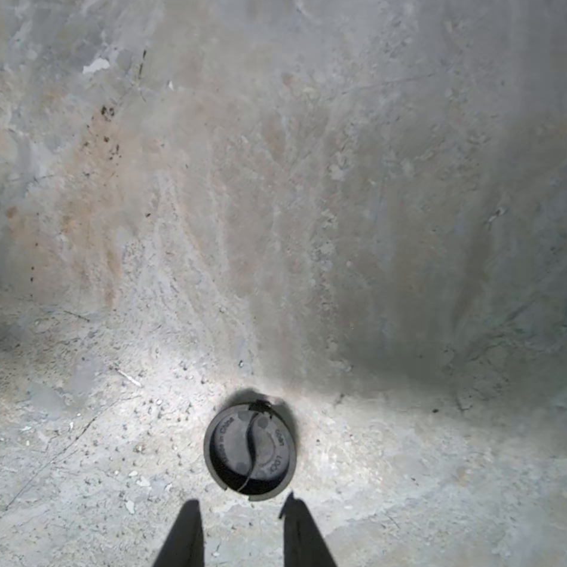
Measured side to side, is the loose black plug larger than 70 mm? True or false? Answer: False.
